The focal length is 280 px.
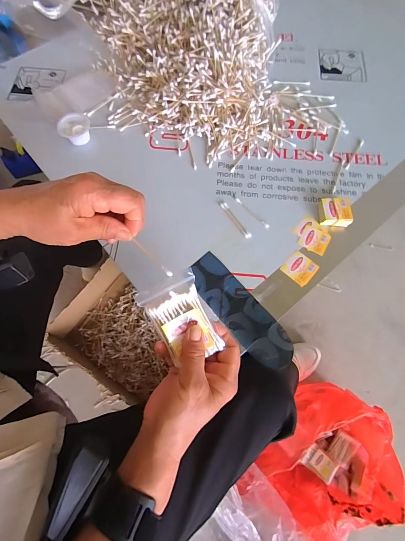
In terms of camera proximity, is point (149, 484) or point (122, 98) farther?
point (122, 98)

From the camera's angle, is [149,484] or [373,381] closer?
[149,484]

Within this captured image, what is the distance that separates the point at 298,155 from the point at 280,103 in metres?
0.12

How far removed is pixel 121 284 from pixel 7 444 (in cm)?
62.5

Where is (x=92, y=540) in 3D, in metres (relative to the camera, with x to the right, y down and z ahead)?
(-0.086, 0.211, 0.217)

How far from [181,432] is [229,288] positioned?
21.6 centimetres

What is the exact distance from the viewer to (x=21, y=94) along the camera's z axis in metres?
0.53

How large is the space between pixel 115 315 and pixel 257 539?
59.4 cm

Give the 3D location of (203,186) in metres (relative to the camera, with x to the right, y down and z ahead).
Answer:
(0.002, -0.144, 0.473)

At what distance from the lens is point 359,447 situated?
2.167 ft

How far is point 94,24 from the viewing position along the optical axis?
1.913ft

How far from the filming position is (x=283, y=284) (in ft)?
1.37

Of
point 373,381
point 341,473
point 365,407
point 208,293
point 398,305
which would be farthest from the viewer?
point 398,305

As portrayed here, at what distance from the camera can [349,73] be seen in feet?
1.86

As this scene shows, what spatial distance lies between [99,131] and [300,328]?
743 millimetres

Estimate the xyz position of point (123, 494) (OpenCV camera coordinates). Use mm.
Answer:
(-65, 186, 230)

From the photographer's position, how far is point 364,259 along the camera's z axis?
931mm

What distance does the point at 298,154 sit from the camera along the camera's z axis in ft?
1.64

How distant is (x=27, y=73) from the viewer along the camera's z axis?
0.55 m

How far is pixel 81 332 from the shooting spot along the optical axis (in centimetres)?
80.2

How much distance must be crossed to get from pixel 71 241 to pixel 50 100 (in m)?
0.43

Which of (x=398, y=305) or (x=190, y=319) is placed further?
(x=398, y=305)

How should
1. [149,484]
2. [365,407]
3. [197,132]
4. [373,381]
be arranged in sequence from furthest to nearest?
[373,381] > [365,407] > [197,132] > [149,484]
